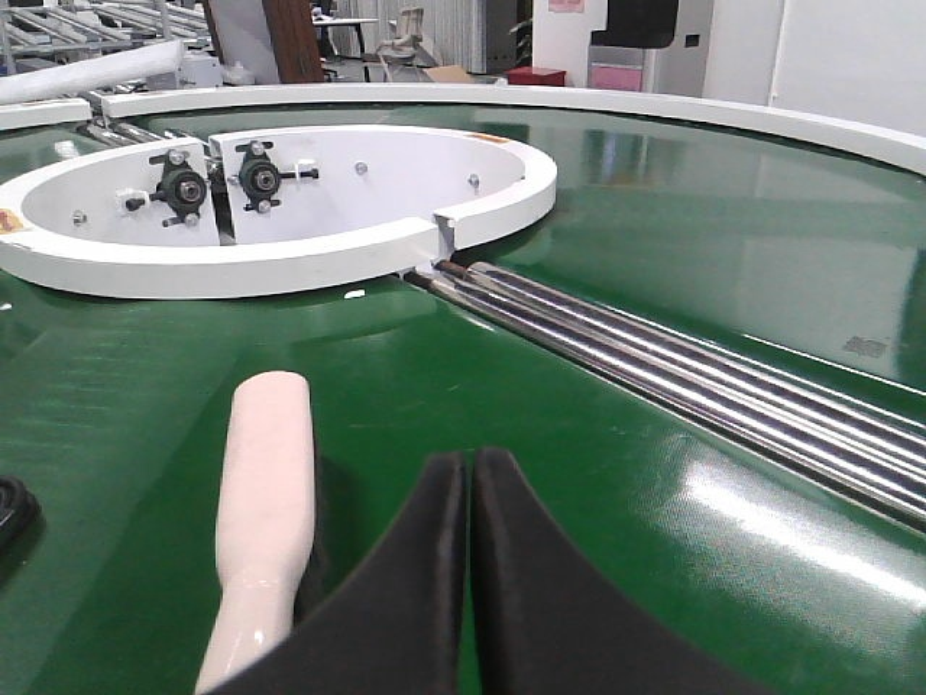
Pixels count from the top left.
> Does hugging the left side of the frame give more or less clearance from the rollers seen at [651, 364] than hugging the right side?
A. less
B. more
B
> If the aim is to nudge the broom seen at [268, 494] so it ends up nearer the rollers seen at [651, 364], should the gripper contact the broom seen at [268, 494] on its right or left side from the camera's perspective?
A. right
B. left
B
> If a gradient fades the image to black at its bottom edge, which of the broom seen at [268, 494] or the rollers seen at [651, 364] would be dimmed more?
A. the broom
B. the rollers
A
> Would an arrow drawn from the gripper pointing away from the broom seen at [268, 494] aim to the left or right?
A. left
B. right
B
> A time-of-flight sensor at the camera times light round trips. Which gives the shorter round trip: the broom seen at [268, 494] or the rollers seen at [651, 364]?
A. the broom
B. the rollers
A
